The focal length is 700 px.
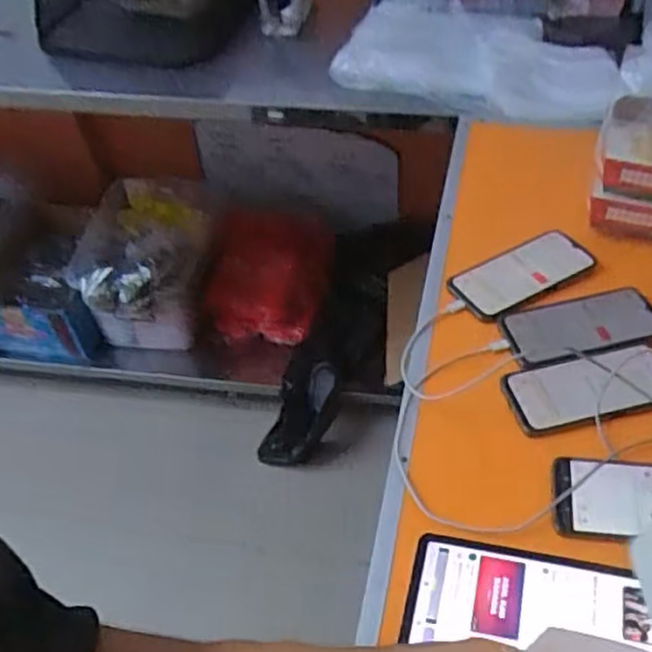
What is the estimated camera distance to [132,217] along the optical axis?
1806 millimetres

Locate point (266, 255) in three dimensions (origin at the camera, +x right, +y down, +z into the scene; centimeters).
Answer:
(-14.8, -17.3, 183.3)

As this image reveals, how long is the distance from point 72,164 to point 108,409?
73.5 cm

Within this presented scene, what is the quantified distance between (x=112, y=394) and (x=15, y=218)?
507mm

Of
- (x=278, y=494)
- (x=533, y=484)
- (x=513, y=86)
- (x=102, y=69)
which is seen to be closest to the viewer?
(x=533, y=484)

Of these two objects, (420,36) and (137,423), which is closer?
(420,36)

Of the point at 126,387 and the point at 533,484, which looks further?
the point at 126,387

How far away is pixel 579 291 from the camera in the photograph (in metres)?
0.796

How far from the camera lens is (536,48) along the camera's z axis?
3.826ft

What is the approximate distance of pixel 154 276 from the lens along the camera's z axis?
1500 millimetres

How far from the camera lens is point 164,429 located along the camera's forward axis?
1.749m

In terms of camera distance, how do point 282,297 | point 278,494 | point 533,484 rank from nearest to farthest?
point 533,484 < point 278,494 < point 282,297

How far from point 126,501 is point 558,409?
1303 millimetres

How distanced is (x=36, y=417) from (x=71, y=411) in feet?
0.276

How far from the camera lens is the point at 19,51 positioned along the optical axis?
4.175 ft

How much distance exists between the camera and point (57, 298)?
1809 mm

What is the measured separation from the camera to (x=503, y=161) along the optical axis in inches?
42.61

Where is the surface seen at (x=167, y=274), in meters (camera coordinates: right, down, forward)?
(-0.334, -0.103, 1.542)

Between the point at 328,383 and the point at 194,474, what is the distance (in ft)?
1.304

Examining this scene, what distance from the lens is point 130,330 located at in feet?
5.693

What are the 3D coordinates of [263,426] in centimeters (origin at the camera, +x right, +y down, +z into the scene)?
(-15.1, 24.6, 169.5)

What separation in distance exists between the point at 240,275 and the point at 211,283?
0.278ft

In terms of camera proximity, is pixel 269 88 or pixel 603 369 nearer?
pixel 603 369
